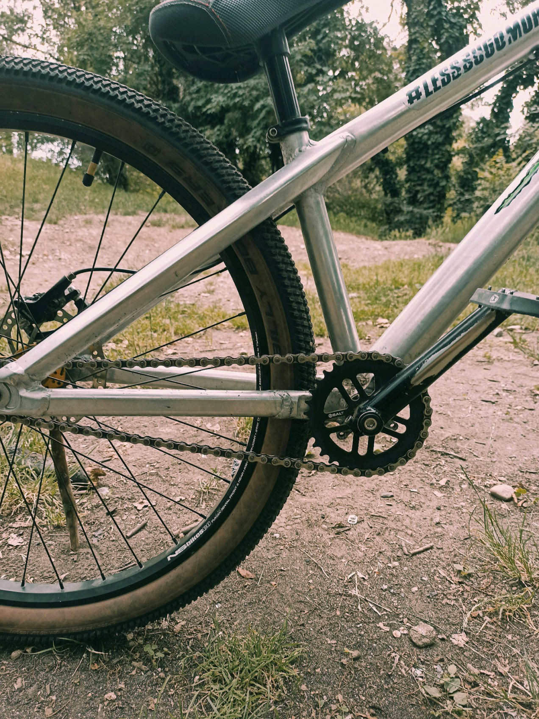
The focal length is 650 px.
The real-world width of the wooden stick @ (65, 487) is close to 14 mm.
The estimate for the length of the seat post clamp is 46 mm.
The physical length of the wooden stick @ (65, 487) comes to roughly 151 mm.
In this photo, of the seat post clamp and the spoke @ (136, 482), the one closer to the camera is the seat post clamp.
